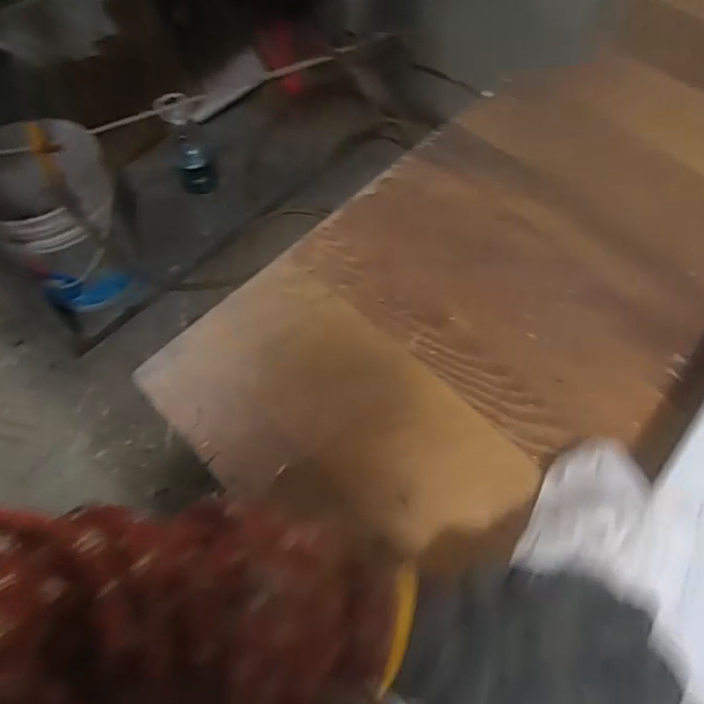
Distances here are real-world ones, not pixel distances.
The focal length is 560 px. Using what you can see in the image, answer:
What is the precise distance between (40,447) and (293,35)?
3.905 ft

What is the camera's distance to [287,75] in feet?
4.853

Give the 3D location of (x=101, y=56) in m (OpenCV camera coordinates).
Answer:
(-0.550, -0.650, 1.188)

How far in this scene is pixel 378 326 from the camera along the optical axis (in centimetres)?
46.4

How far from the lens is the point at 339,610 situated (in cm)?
26.7

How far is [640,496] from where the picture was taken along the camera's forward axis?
346mm

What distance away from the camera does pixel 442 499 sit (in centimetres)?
40.8

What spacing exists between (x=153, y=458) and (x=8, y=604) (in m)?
1.057

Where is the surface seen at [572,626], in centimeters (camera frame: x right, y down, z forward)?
(10.2, 12.7, 27.2)

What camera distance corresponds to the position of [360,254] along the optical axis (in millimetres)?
485

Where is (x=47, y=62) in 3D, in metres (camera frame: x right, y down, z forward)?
(-0.615, -0.585, 1.091)

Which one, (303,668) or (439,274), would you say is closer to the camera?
(303,668)

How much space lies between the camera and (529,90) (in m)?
0.570

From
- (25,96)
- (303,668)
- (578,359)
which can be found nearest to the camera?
(303,668)

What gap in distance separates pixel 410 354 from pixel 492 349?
6.7 centimetres

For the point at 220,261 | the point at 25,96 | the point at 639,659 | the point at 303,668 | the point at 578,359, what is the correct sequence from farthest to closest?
1. the point at 220,261
2. the point at 25,96
3. the point at 578,359
4. the point at 639,659
5. the point at 303,668

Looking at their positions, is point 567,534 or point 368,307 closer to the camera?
point 567,534

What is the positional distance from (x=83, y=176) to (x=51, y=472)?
0.660 metres

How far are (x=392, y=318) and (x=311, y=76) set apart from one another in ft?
4.175

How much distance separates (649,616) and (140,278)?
119.9cm

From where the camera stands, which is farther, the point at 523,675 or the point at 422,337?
the point at 422,337

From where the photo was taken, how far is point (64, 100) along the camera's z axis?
1157 mm

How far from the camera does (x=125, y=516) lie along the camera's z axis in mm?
280
